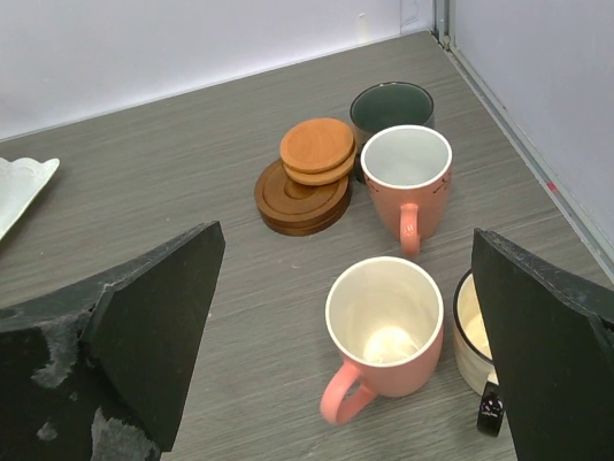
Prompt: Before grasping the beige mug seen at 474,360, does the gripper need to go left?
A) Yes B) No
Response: B)

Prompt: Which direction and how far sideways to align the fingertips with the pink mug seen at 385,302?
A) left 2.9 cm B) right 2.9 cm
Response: B)

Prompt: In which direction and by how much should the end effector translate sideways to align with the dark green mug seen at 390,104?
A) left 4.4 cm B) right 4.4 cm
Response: B)

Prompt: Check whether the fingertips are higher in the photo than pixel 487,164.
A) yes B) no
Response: B)

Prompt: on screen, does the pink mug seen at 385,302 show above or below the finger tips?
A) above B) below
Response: B)

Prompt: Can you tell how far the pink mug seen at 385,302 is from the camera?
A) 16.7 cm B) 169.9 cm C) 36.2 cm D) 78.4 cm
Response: C)

